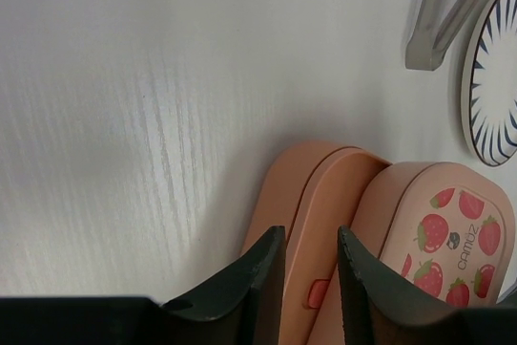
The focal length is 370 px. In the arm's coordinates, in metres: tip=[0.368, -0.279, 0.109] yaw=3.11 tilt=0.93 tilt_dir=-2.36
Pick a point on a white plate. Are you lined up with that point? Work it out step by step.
White plate: at (506, 61)
Spot straight below the gripper: (202, 192)
Gap right in the image ≈ 0.380 m
Gap up in the image ≈ 0.089 m
Image right, in the arm's axes = (cos(yaw), sin(yaw)) = (cos(3.11), sin(3.11)) = (-1.000, 0.032)
Image up, in the arm's axes = (-sin(yaw), cos(yaw)) = (-0.032, -1.000)
Move = gap right · image right + gap up · image up = 0.380 · (-1.000, 0.032) + 0.089 · (-0.032, -1.000) = (-0.383, -0.077) m
Target = tip + move = (0.368, -0.279) + (-0.383, -0.077) = (-0.015, -0.356) m
Length of the move = √((-0.383)² + (-0.077)²) = 0.391 m
Lined up (within 0.02 m)? 0.391 ≥ 0.02, so no
